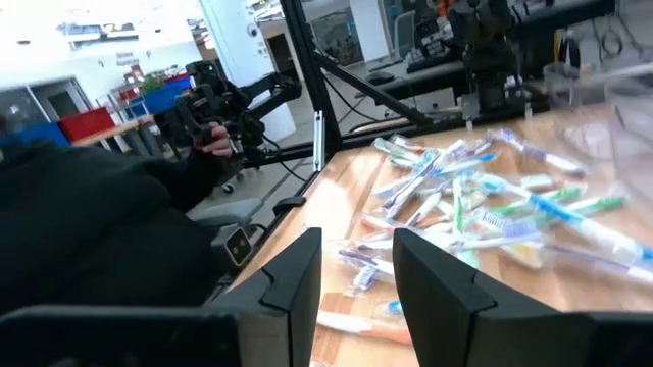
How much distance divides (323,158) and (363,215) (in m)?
0.292

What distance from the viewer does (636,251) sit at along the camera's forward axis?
0.284m

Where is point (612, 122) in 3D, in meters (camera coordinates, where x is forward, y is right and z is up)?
(0.364, 0.314, 0.069)

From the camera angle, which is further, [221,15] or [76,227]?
[221,15]

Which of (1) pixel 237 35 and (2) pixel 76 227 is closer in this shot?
(2) pixel 76 227

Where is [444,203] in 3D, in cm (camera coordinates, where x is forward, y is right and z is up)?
(44.2, 15.5, -2.4)

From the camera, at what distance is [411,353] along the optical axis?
0.270 meters

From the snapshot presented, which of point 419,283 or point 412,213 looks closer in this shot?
point 419,283

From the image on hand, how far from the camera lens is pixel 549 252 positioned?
1.045 feet

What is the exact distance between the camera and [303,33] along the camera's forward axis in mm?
713

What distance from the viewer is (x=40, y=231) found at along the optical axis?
0.399 metres

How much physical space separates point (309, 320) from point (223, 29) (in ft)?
12.342

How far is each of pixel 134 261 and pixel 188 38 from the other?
194.57 inches

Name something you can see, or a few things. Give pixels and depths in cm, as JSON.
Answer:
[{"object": "dark sleeve", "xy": [93, 234], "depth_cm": 43.5}]

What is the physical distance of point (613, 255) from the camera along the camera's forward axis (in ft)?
0.964

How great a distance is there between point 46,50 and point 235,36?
2027 mm

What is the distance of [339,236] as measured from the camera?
46.6 centimetres

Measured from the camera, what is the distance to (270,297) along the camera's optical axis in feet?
0.205
